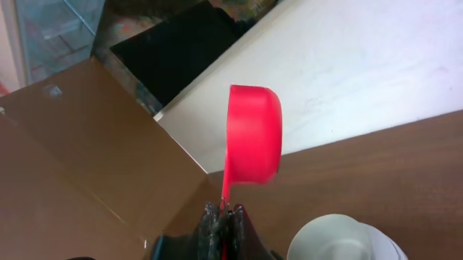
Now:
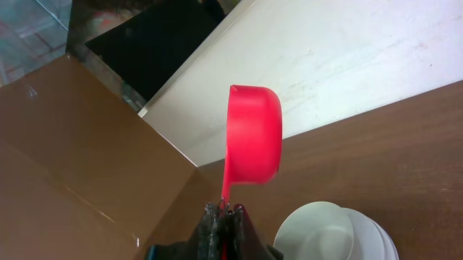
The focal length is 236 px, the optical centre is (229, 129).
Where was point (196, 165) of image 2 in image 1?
[206, 172]
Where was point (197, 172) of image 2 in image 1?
[207, 179]
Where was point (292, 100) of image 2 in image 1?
[308, 113]
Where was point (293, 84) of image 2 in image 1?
[310, 99]
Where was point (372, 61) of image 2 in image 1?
[391, 80]
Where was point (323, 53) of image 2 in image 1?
[342, 70]
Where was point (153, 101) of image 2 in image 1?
[170, 106]
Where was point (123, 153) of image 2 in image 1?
[137, 155]
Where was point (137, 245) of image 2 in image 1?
[145, 247]
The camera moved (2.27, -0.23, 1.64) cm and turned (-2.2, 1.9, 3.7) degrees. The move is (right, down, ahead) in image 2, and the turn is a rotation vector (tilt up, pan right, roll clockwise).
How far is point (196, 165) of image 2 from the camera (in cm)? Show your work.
Match in image 1: (206, 172)
Lens distortion: small
Corrected for the turn = (206, 172) rotated by (2.2, -1.9, -3.7) degrees = (201, 164)
Parallax in x = 201 - 196 = 5 px, too small to triangulate
Depth: about 117.2 cm
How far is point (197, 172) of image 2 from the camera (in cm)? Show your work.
Match in image 1: (207, 179)
Lens distortion: small
Corrected for the turn = (207, 179) rotated by (2.2, -1.9, -3.7) degrees = (202, 171)
Parallax in x = 202 - 197 = 5 px, too small to triangulate
Depth: about 111.2 cm
